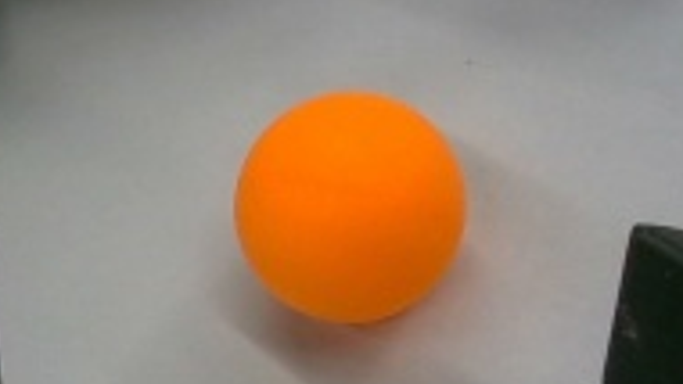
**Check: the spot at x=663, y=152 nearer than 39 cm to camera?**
yes

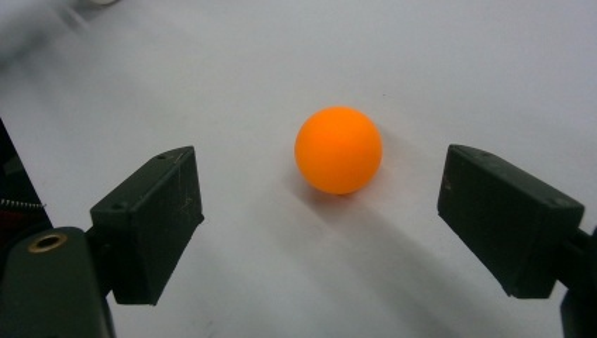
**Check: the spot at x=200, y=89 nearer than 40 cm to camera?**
yes

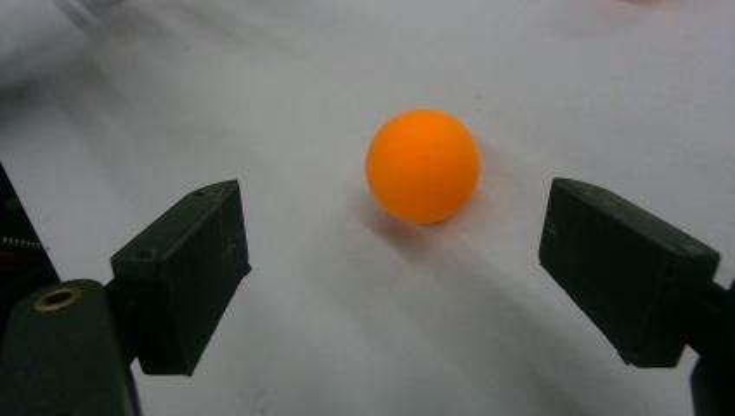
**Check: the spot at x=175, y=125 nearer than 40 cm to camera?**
yes

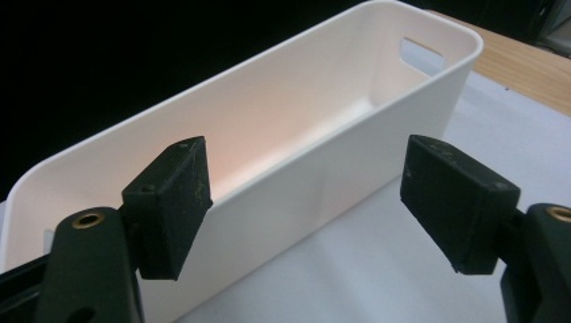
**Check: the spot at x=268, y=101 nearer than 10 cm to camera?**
no

